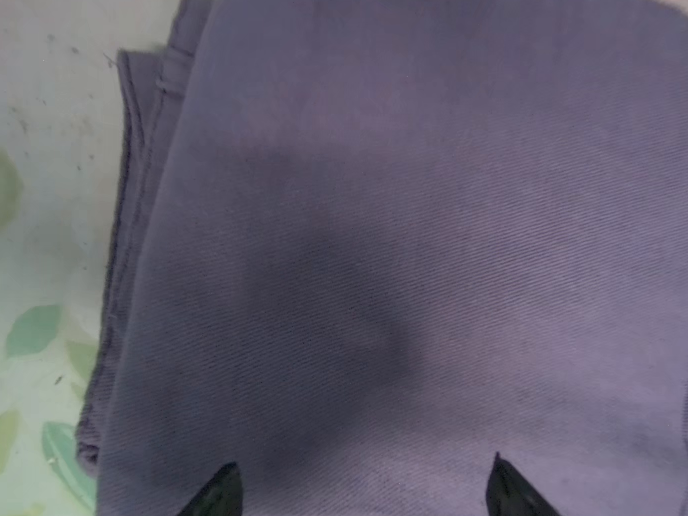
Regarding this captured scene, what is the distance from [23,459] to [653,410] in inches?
10.03

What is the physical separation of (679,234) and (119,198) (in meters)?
0.22

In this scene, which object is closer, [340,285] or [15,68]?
[340,285]

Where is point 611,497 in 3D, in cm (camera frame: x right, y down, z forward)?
(10.0, 8.3, 11.6)

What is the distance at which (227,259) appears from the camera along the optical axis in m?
0.12

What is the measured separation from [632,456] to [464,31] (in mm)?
161

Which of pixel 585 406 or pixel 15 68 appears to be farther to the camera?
pixel 15 68

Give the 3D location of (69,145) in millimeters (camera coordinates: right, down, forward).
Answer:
(-110, -42, 145)

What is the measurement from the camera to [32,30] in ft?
0.47

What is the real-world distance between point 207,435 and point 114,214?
0.09 meters

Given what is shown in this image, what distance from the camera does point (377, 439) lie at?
0.12 m

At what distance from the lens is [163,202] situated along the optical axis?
12.4cm

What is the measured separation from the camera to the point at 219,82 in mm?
126

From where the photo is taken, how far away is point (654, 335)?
11.7 centimetres

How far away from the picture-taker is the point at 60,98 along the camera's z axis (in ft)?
0.47

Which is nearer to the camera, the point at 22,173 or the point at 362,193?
the point at 362,193

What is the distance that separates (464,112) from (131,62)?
133 mm

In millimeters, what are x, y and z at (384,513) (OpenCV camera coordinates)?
(15, 87, 119)

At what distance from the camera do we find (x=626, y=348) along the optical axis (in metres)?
0.12

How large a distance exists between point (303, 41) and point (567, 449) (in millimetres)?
169

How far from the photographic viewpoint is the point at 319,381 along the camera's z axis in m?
0.12
